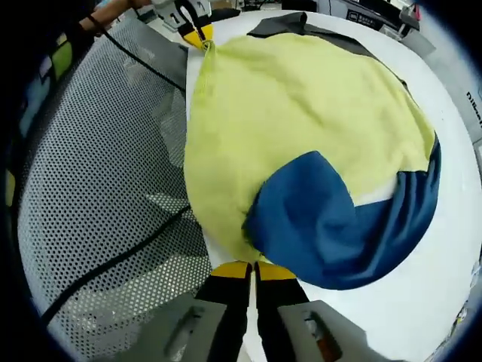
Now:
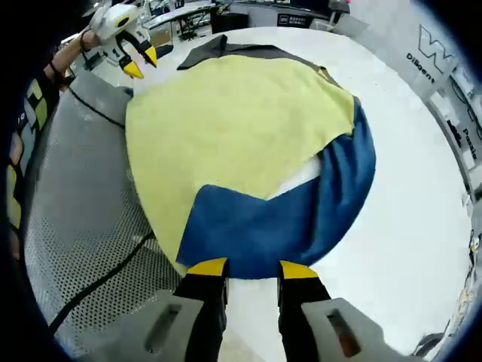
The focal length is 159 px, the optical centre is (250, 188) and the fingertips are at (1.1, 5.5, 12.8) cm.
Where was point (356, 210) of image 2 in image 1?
[409, 249]
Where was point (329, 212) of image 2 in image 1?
[388, 241]
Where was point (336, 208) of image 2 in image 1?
[393, 240]
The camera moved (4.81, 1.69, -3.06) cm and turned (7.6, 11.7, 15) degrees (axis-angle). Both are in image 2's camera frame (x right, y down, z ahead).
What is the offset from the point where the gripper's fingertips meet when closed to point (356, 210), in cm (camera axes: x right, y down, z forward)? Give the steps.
In image 1: (409, 249)
Lens distortion: too large to triangulate
Depth by eye ~ 15.4 cm
Right of the camera ~ 12.2 cm
Down from the camera ~ 2.5 cm
Offset = (right, down, depth) - fingertips = (12.2, 2.5, 15.4) - (1.1, 5.5, 12.8) = (11.1, -3.0, 2.6) cm
Is that point where the fingertips would close? no
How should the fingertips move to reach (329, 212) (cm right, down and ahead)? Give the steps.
In image 1: (388, 241)
Lens distortion: too large to triangulate
Depth by eye ~ 15.4 cm
Right of the camera ~ 8.4 cm
Down from the camera ~ 2.5 cm
Offset = (right, down, depth) - fingertips = (8.4, 2.5, 15.4) - (1.1, 5.5, 12.8) = (7.3, -3.0, 2.6) cm
Is that point where the fingertips would close? no
